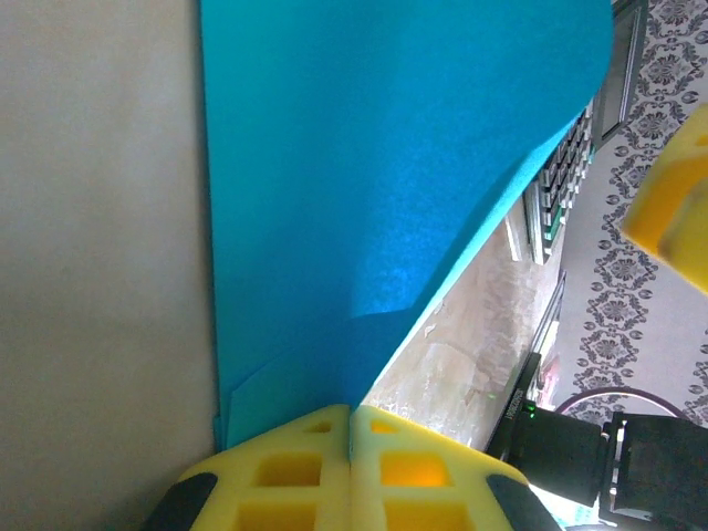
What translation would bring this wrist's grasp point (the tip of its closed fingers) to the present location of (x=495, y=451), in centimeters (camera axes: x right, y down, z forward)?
(10.8, 10.0, 22.5)

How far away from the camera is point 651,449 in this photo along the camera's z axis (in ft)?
0.962

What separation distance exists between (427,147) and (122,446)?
6.8cm

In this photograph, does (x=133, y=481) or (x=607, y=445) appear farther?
(x=607, y=445)

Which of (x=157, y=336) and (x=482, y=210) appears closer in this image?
(x=157, y=336)

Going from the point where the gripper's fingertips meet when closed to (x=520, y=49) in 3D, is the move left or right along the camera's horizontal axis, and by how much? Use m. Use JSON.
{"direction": "right", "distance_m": 0.030}

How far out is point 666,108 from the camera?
1.601ft

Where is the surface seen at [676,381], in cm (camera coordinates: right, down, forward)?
(43.4, 14.7, 56.6)

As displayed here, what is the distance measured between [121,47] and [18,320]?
32mm

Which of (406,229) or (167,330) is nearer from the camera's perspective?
(167,330)

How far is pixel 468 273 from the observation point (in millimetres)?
188

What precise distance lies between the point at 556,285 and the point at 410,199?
53.6 centimetres

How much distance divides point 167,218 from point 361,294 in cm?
4.1

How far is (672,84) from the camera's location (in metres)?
0.480

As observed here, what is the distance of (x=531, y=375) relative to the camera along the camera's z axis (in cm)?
39.6

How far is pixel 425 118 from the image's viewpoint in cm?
7.8

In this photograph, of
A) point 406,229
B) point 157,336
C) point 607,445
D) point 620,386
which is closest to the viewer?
point 157,336

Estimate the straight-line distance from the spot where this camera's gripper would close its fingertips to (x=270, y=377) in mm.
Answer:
26

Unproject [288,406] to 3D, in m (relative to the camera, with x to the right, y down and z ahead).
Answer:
(-0.011, 0.026, 0.083)

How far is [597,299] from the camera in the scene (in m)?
0.589

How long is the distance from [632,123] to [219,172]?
59.1cm

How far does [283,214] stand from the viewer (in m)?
0.072

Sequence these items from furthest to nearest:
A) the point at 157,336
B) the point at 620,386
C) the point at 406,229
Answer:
the point at 620,386 > the point at 406,229 > the point at 157,336

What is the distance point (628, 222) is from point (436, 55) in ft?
0.152

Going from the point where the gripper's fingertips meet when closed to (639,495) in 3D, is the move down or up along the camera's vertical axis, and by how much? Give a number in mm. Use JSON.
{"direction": "down", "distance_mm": 113}

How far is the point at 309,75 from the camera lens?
0.219 ft

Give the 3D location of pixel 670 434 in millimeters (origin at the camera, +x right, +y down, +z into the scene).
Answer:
(223, 113, 295)
